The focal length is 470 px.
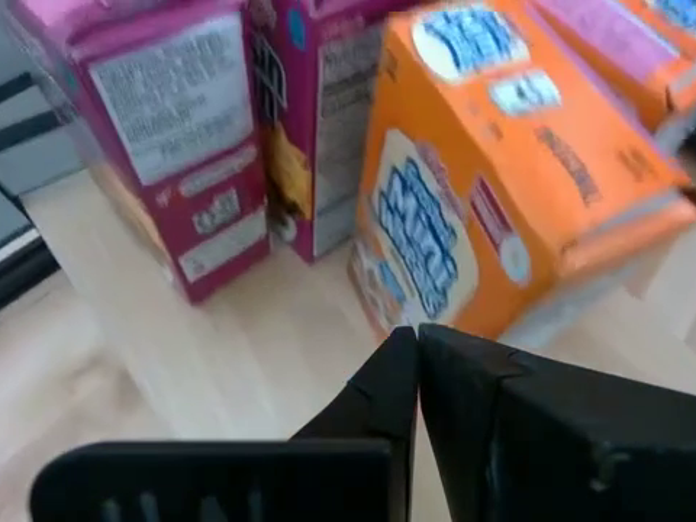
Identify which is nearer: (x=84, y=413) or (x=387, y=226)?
(x=387, y=226)

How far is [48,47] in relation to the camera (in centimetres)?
10.6

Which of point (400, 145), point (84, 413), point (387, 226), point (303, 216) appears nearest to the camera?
point (400, 145)

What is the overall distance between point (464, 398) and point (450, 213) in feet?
0.179

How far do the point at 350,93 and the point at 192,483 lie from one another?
0.411 ft

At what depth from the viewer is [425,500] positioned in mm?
165

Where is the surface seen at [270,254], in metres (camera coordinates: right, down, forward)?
(-0.034, -0.003, 0.213)

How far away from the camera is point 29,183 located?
0.215 m

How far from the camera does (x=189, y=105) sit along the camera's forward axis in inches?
4.85

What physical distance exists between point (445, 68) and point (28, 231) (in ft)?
1.229

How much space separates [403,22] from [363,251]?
0.293 ft

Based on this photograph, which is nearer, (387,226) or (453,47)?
(453,47)

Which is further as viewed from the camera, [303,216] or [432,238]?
[303,216]

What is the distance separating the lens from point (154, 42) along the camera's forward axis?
0.349 ft

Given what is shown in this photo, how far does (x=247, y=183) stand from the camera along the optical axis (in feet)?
0.530

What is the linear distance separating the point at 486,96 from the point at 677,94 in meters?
0.051

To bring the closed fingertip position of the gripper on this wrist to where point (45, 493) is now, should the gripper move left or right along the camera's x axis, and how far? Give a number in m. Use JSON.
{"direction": "left", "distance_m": 0.039}

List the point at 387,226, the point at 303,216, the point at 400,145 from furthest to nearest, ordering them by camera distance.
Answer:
1. the point at 303,216
2. the point at 387,226
3. the point at 400,145

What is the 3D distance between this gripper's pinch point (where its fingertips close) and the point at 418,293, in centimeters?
4.0

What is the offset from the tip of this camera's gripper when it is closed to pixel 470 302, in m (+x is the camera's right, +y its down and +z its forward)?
(0.016, -0.010, 0.009)

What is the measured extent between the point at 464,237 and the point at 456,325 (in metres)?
0.031

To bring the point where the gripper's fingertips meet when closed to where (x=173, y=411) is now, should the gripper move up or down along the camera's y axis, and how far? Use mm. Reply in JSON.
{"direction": "down", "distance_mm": 35}

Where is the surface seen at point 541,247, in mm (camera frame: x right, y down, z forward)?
(37, -3, 89)

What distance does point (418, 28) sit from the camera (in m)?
0.106

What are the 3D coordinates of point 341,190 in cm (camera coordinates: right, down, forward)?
(-0.2, -2.7, 18.0)

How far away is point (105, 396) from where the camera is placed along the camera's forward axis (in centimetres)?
32.6

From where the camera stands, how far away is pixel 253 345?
0.628ft
